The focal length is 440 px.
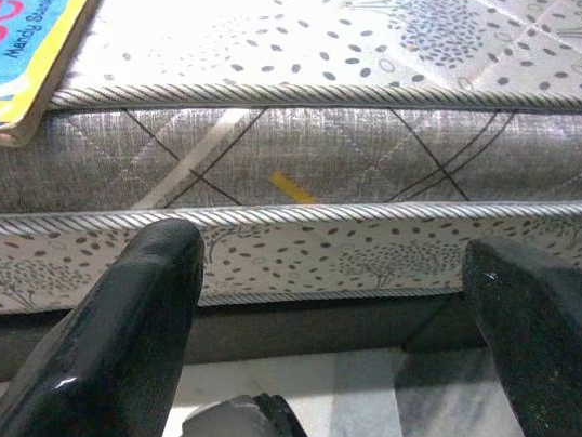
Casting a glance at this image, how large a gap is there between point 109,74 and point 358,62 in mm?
129

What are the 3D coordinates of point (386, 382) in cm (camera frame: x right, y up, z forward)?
(12.4, -21.3, 56.0)

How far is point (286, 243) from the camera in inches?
11.10

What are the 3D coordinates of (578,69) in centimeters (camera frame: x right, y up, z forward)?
(17.1, 8.9, 25.5)

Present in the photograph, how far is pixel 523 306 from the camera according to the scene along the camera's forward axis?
75 millimetres

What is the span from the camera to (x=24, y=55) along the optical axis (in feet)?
0.687

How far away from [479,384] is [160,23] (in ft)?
1.856

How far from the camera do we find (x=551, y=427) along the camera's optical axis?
68mm

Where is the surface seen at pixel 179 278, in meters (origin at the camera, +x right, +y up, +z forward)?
(-0.020, -0.011, 0.081)

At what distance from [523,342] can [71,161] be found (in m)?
0.217

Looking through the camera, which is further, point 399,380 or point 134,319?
point 399,380

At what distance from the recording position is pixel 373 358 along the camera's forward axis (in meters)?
0.573

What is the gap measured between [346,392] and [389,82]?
1.413ft

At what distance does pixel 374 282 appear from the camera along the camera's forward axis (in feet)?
1.149

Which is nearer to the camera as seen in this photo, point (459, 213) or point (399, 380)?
point (459, 213)

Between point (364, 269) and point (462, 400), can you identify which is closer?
point (364, 269)

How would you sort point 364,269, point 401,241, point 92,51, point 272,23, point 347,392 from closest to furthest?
1. point 92,51
2. point 272,23
3. point 401,241
4. point 364,269
5. point 347,392

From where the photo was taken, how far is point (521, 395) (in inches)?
2.98

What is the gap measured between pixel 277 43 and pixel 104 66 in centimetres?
9.1

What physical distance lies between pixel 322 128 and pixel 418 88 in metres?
0.057

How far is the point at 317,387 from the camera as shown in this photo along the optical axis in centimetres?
54.8

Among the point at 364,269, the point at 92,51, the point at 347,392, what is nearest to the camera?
the point at 92,51

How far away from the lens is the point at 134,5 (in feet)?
0.835
